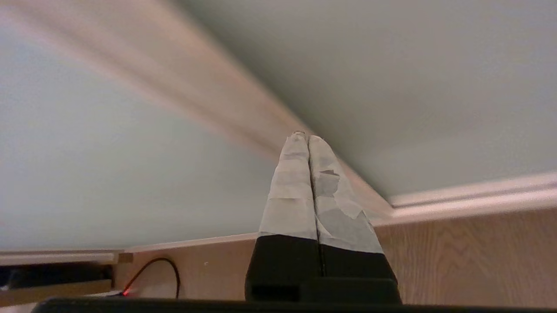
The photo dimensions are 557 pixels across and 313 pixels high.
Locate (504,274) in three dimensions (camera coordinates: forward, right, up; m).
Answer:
(0.577, 0.468, -0.246)

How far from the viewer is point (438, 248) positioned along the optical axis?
2.082ft

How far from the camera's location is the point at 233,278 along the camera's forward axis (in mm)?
832

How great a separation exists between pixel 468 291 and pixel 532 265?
0.435ft

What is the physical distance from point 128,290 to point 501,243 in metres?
1.135

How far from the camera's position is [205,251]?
2.955 ft

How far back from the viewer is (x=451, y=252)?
623mm

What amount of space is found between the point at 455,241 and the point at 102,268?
119.4cm

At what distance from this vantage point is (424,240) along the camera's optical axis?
65.0cm

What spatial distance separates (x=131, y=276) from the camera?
1016mm

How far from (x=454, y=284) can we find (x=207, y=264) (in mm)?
675

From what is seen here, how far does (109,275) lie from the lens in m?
1.058

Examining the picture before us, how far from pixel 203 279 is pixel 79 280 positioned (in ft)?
1.604

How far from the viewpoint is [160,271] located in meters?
0.954

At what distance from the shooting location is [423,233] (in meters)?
0.655

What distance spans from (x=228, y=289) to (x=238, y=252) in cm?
10.9

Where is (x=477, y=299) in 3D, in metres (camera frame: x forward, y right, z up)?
(0.584, 0.417, -0.301)

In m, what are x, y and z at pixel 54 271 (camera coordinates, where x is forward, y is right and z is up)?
(0.959, -0.785, -0.397)
